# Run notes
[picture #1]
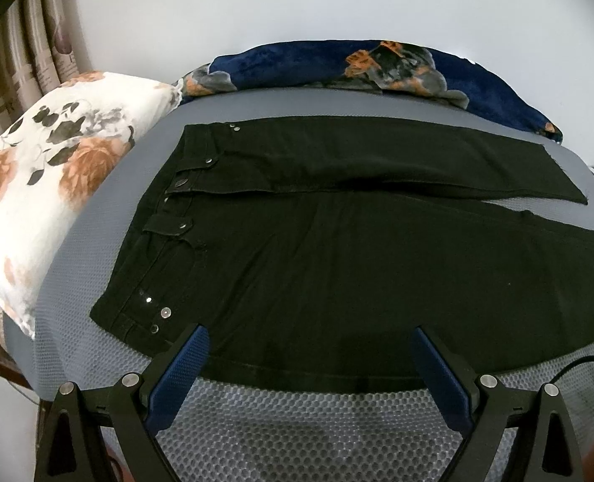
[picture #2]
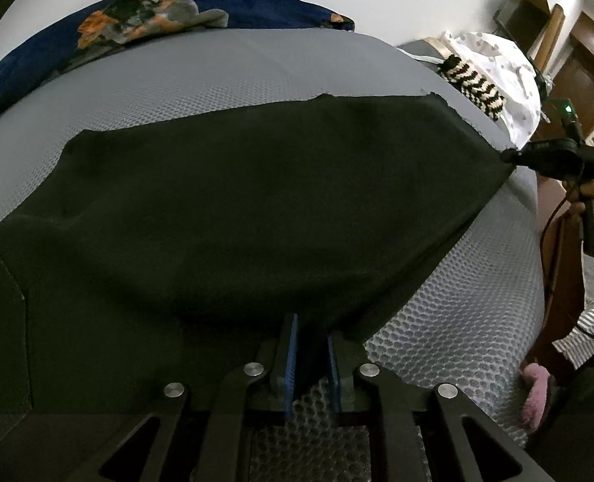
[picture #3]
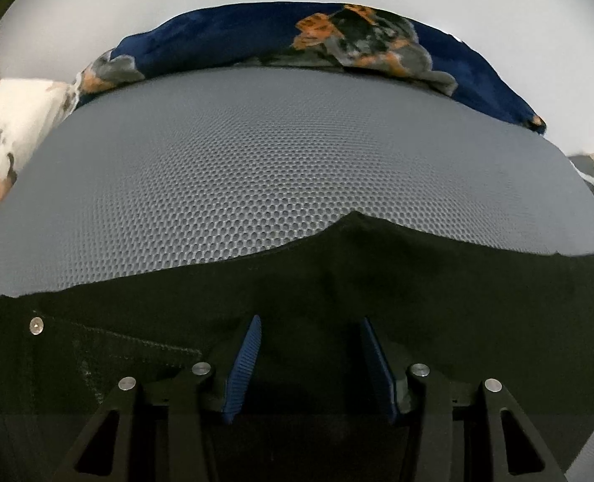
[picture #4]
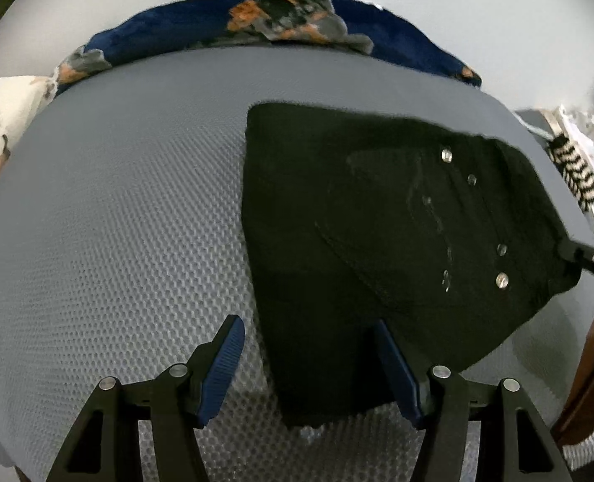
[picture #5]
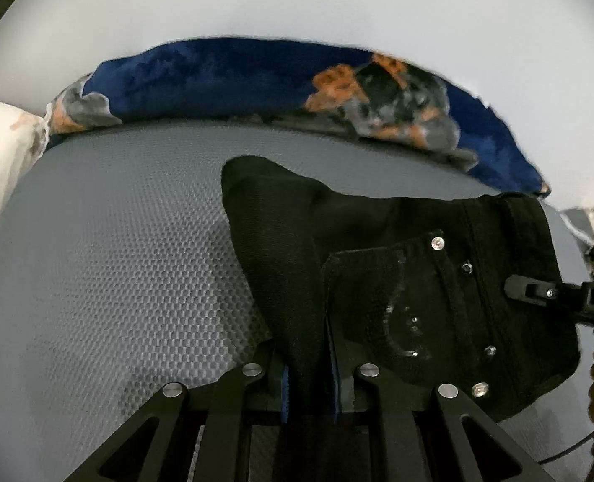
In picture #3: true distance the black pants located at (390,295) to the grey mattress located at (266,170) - 135 millimetres.
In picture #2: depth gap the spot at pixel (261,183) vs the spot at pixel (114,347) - 71 millimetres.
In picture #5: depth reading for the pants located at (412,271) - 172 millimetres.
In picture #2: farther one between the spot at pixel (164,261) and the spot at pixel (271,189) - The spot at pixel (271,189).
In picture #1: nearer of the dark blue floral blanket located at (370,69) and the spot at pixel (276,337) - The spot at pixel (276,337).
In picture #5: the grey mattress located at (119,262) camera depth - 174 millimetres.
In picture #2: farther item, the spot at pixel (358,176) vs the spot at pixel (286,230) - The spot at pixel (358,176).
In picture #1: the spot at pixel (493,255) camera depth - 197 millimetres.
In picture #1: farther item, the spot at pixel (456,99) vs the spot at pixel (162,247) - The spot at pixel (456,99).
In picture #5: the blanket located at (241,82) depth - 245 millimetres.
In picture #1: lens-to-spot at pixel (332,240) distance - 223 millimetres.
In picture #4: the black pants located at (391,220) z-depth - 157 millimetres.
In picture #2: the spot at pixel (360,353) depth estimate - 84 millimetres.
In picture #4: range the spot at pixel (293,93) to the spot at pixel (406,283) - 280 millimetres.
